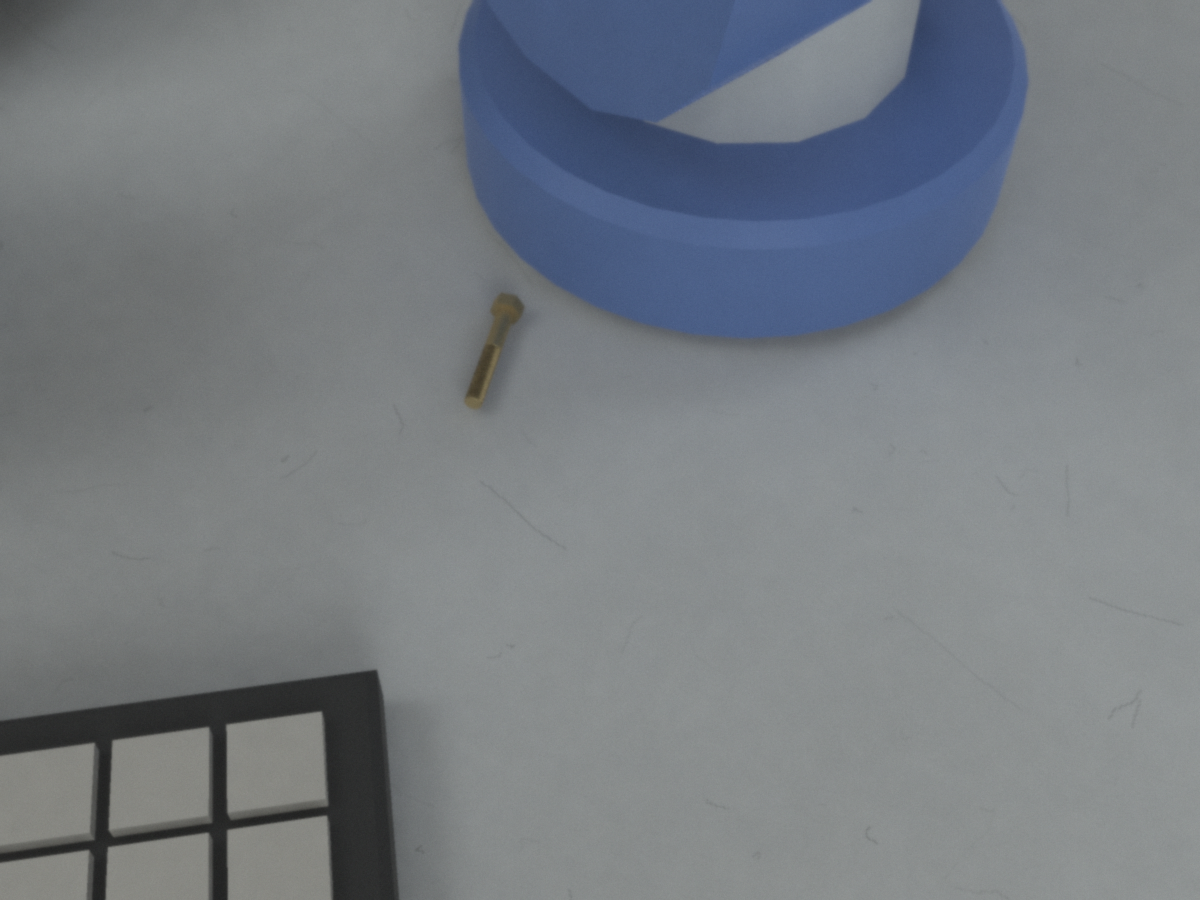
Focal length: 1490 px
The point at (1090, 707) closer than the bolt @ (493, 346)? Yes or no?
yes
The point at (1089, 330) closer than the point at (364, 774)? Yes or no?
no
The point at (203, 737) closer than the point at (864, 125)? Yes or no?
yes
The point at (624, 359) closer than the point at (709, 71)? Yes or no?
no
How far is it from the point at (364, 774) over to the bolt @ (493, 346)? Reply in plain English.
That's roughly 0.105 m.
